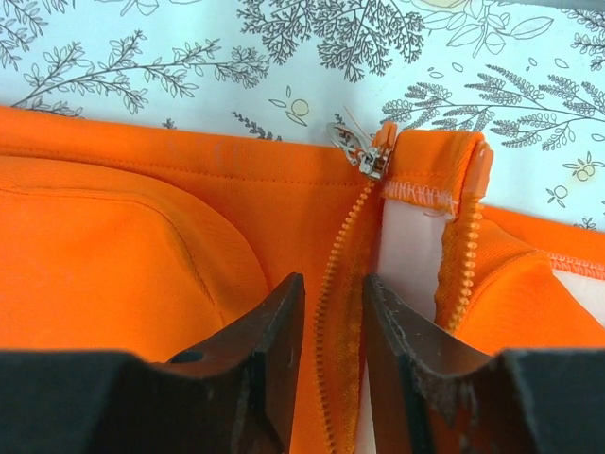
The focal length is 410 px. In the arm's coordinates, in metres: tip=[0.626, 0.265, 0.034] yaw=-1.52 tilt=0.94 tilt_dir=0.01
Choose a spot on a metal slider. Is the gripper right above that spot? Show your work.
Metal slider: pixel (368, 156)
Going straight down, the gripper lands at: (332, 281)
Gap right in the picture ~ 0.012 m
Gap up in the picture ~ 0.045 m
Picture right, in the arm's axes = (cos(yaw), sin(yaw)) = (cos(-1.52), sin(-1.52)) = (0.051, -0.999)
Picture up, in the arm's axes = (-sin(yaw), cos(yaw)) = (0.999, 0.051)
Move = gap right * picture right + gap up * picture up = 0.012 * (0.051, -0.999) + 0.045 * (0.999, 0.051) = (0.046, -0.010) m
Target = tip + move = (0.626, 0.265) + (0.046, -0.010) = (0.672, 0.255) m
Length of the move = sqrt(0.046**2 + (-0.010)**2) = 0.047 m
Lined up (within 0.02 m)? 0.047 >= 0.02, so no
